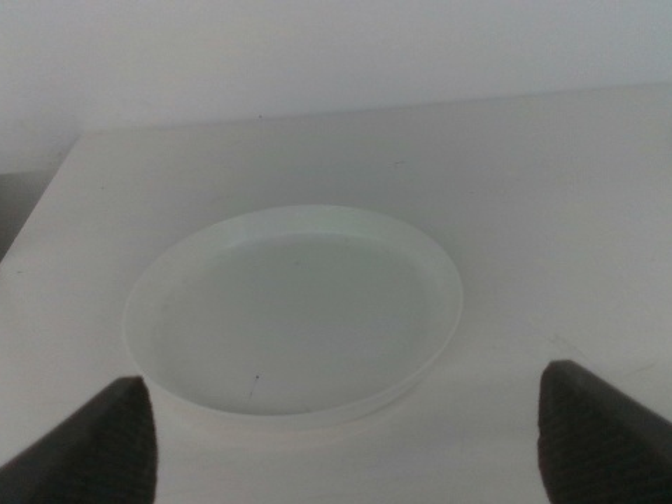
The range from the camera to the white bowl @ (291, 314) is 36.4 cm.
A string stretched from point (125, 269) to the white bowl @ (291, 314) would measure 13.1 cm.
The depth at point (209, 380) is 32.3 cm.
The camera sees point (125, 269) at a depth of 42.3 cm.
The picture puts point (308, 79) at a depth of 60.8 cm.
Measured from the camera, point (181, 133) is 61.6 cm away.
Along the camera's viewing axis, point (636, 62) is 61.5 cm out.
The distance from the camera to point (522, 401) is 30.0 cm.
